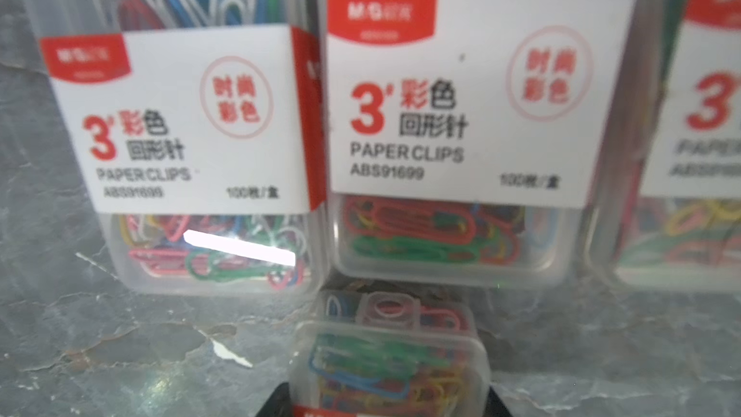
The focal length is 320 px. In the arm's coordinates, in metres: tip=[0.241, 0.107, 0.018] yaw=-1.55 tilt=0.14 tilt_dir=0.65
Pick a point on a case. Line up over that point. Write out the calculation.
Case: pixel (699, 245)
Going straight down, the gripper lands at: (385, 393)
Offset right in the picture ≈ 0.061 m
Offset up in the picture ≈ 0.054 m
Picture right, in the arm's axes = (cos(yaw), sin(yaw)) = (cos(-1.55), sin(-1.55)) = (0.021, -1.000)
Picture up, in the arm's axes = (-sin(yaw), cos(yaw)) = (1.000, 0.021)
Move = offset right * picture right + offset up * picture up = 0.061 * (0.021, -1.000) + 0.054 * (1.000, 0.021) = (0.055, -0.060) m
Goal = tip + move = (0.241, 0.107) + (0.055, -0.060) = (0.296, 0.047) m
Distance to move = sqrt(0.055^2 + (-0.060)^2) = 0.081 m
Lined up already (within 0.02 m)? 0.081 >= 0.02, so no
